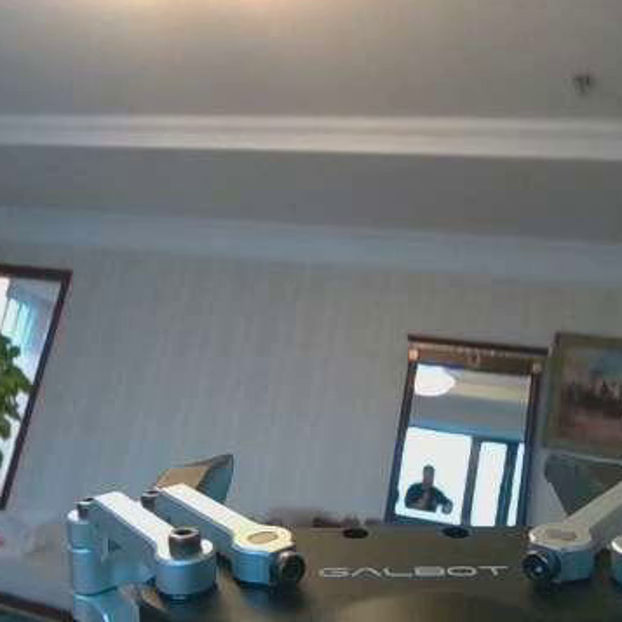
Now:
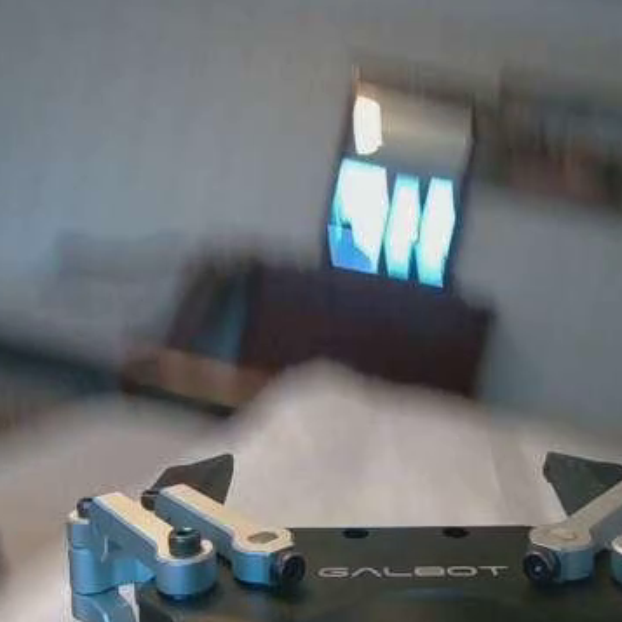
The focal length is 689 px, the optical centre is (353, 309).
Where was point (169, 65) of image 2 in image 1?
[242, 346]
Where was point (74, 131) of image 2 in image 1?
[154, 411]
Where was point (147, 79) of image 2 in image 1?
[221, 359]
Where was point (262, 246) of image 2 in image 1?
[328, 516]
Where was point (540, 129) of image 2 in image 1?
[601, 381]
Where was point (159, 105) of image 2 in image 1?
[232, 382]
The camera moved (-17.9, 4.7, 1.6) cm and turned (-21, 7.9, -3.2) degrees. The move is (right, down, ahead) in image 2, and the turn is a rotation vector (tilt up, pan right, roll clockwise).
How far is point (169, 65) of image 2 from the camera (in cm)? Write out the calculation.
In image 1: (242, 346)
Lens distortion: small
With the camera's turn undone = (242, 346) rotated by (21, -7.9, 3.2) degrees = (137, 73)
Disparity in x = 137 - 169 = -32 px
Pixels from centre = 137 - 353 = -216 px
Depth = (focal length × move right - pixels from centre × move ahead) / disparity = (689 × (-17.9) - (-216) × 1.6) / (-32) = (-12333.1 - (-345.6)) / (-32) = -11987.5 / (-32) = 374.6 cm
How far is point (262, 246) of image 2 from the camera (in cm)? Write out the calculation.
In image 1: (328, 516)
Lens distortion: small
With the camera's turn undone = (328, 516) rotated by (21, -7.9, 3.2) degrees = (229, 254)
Disparity in x = 229 - 262 = -33 px
Pixels from centre = 229 - 353 = -124 px
Depth = (focal length × move right - pixels from centre × move ahead) / disparity = (689 × (-17.9) - (-124) × 1.6) / (-33) = (-12333.1 - (-198.4)) / (-33) = -12134.7 / (-33) = 367.7 cm
